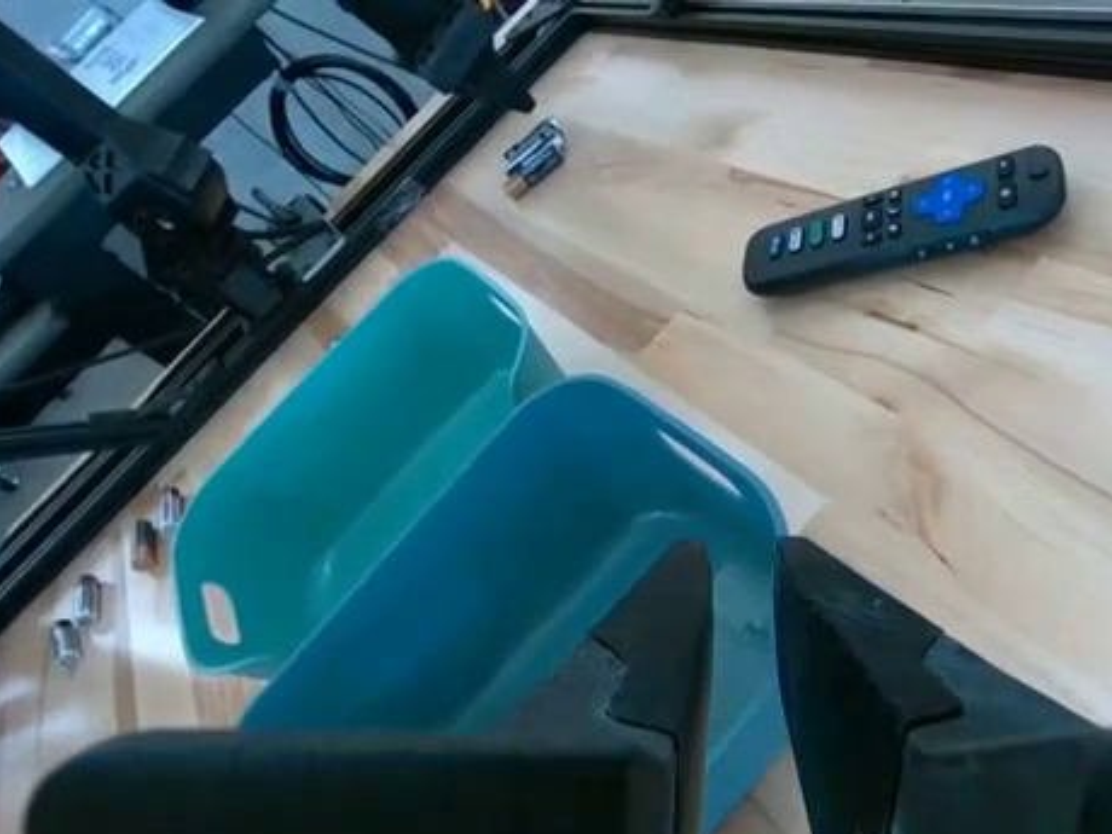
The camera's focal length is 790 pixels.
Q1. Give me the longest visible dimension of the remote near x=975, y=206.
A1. 138 mm

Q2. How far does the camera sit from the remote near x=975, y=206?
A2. 320 mm

